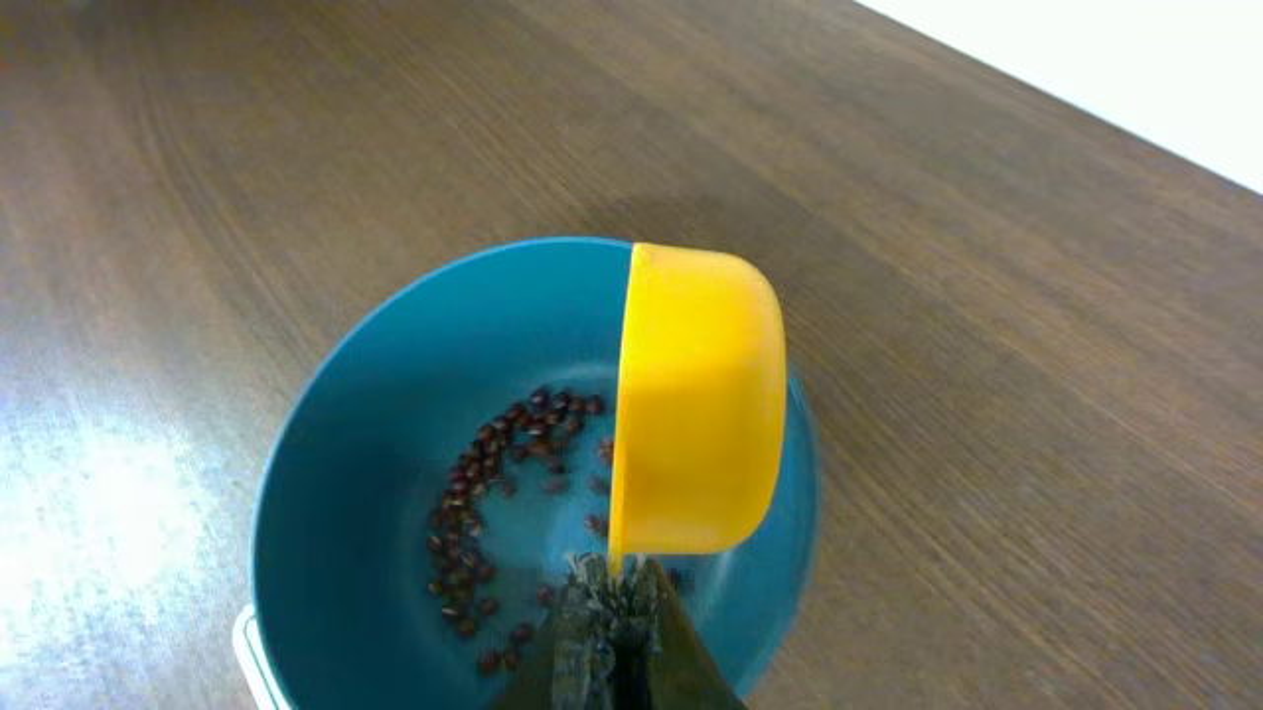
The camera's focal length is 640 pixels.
The nearer to the camera, of the blue bowl seen at x=506, y=324 and the yellow scoop seen at x=699, y=430, is the yellow scoop.
The object referred to as the yellow scoop seen at x=699, y=430 is roughly 4.9 cm long.
